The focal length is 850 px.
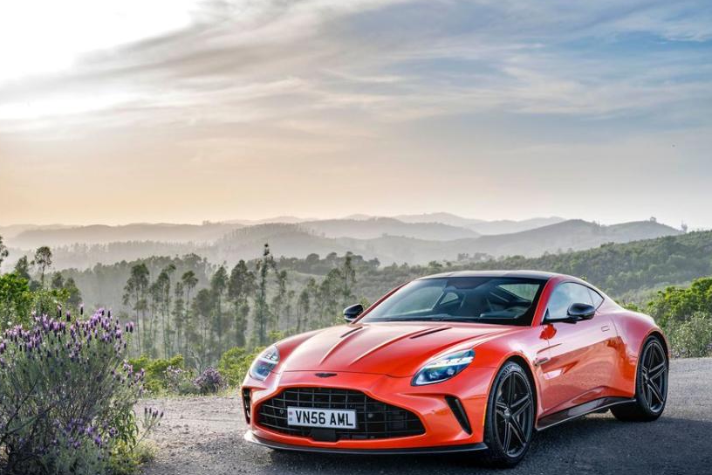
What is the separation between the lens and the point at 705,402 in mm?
10088

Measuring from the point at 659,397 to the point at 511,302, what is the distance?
2356 mm

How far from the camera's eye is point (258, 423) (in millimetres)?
7096

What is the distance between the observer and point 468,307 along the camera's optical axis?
26.2 feet

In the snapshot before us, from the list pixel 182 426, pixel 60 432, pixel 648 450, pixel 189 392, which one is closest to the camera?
pixel 60 432

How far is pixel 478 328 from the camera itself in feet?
23.9

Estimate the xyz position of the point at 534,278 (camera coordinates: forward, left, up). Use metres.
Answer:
(8.28, -1.72, -0.40)

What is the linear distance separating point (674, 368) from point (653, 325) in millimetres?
5980

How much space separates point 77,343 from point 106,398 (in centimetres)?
50

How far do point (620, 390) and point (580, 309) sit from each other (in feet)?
4.26

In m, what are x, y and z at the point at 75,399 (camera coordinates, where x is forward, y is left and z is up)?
(6.54, 2.17, -1.25)

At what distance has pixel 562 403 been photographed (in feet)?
24.9

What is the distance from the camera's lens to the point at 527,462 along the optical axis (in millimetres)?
6985

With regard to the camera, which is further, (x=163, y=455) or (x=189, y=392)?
(x=189, y=392)

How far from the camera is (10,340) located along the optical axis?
6.62 m

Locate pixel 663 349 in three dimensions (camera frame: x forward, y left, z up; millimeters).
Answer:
(9272, -3314, -1210)

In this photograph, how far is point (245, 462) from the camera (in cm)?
713

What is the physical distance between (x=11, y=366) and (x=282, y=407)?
2114 millimetres

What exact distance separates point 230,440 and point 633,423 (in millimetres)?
4131

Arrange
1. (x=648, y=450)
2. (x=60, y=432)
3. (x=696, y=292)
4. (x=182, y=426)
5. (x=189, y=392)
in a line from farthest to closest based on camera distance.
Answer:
1. (x=696, y=292)
2. (x=189, y=392)
3. (x=182, y=426)
4. (x=648, y=450)
5. (x=60, y=432)

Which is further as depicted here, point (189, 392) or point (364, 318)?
point (189, 392)

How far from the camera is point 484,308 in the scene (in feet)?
26.1

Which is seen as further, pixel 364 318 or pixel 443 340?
pixel 364 318
